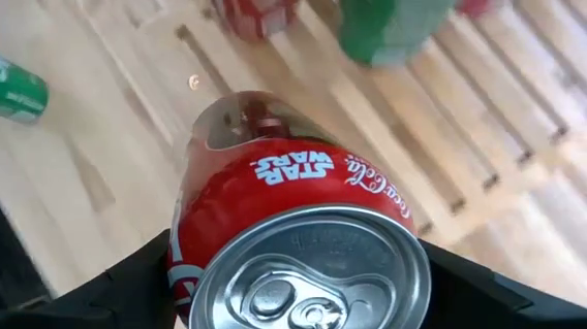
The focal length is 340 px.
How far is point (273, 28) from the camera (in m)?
0.223
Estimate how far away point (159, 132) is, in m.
0.417
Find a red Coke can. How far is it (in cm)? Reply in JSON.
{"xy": [301, 272], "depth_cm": 7.3}
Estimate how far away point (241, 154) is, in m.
0.084
